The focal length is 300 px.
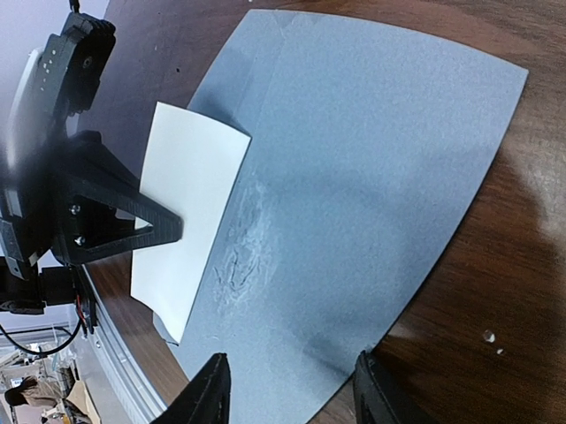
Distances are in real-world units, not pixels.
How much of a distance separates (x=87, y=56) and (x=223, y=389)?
159 mm

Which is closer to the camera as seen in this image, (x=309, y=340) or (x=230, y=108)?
(x=309, y=340)

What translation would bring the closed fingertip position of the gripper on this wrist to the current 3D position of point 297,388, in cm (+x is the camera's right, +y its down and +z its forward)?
(0.3, 2.0, 1.9)

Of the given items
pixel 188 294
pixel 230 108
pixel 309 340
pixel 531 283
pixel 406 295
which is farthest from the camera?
pixel 188 294

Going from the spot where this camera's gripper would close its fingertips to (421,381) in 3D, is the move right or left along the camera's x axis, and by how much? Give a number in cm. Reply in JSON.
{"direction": "right", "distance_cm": 4.1}

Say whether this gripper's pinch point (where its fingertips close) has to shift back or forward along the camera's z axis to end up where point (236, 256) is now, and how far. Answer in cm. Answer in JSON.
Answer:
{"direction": "forward", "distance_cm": 4.1}

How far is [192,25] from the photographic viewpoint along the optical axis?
0.172 metres

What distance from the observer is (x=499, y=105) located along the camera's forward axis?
0.065 meters

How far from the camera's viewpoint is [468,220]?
0.073m

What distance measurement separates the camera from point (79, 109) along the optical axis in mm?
134

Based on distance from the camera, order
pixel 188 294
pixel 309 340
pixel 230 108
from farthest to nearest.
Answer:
pixel 188 294 → pixel 230 108 → pixel 309 340

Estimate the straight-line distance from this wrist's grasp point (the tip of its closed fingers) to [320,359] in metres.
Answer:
0.016

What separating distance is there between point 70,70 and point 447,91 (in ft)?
0.520

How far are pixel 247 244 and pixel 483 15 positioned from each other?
0.125 m

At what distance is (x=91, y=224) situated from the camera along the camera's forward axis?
0.151 metres

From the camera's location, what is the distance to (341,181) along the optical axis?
0.099 meters

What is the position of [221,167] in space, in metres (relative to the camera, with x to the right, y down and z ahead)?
(-0.031, -0.020, 0.136)

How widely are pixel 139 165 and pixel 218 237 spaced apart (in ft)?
0.396

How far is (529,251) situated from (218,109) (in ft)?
0.472

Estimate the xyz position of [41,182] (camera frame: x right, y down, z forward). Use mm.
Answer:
(-128, -14, 119)

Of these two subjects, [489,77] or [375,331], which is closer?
[489,77]

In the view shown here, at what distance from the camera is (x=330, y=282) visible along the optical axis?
0.102 metres

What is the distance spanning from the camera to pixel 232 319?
0.445 feet

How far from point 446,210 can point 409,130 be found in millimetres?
26

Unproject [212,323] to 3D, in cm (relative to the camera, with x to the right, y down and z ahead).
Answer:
(-3.9, 6.0, 14.7)

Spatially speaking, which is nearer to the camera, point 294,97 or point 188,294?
point 294,97

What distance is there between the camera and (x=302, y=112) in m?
0.110
